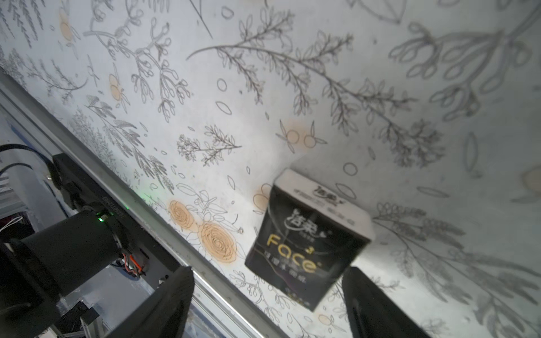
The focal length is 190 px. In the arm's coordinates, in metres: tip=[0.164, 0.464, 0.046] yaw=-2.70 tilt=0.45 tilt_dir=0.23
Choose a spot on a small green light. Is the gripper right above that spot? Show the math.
Small green light: at (101, 219)
Where the gripper would land: (275, 264)
Gap right in the image ≈ -0.203 m
Gap up in the image ≈ -0.038 m (measured in the arm's xy plane; from this camera angle, the point appears above the landing spot)
Image right, in the arm's axes = (cos(yaw), sin(yaw)) = (cos(-2.70), sin(-2.70)) = (-0.904, -0.427)
Image up, in the arm's axes = (-sin(yaw), cos(yaw)) = (0.427, -0.904)
Move = gap right * image right + gap up * image up = -0.203 * (-0.904, -0.427) + (-0.038) * (0.427, -0.904) = (0.167, 0.121) m
Target = tip + move = (0.164, 0.464) + (0.167, 0.121) = (0.331, 0.585) m
Length of the move = sqrt(0.167^2 + 0.121^2) = 0.206 m
Lined up (within 0.02 m)? 0.206 >= 0.02, so no
